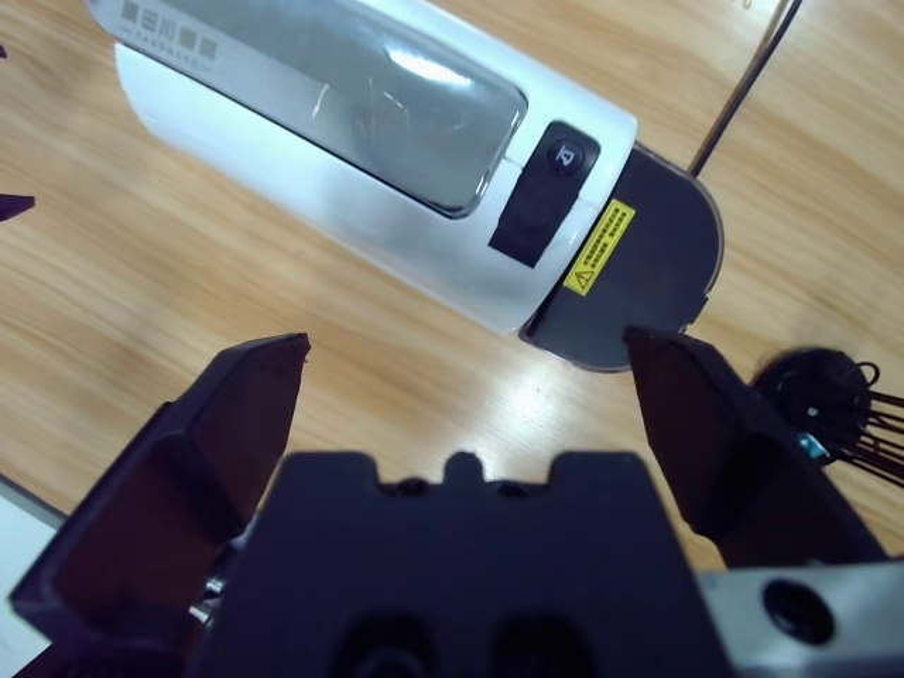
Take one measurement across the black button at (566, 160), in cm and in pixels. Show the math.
Real span ~ 1.2 cm
Edges: (566, 140), (566, 175)
Span in the image = 175 - 140 = 35 px
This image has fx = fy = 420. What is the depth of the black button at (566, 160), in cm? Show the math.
Distance from the camera = focal length * real span / span in the image = 420 * 1.2 / 35 = 14.4 cm
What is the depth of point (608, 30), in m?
0.336
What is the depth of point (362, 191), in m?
0.159
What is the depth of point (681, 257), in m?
0.199
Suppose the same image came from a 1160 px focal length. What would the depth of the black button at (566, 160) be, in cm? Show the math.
Distance from the camera = focal length * real span / span in the image = 1160 * 1.2 / 35 = 39.8 cm
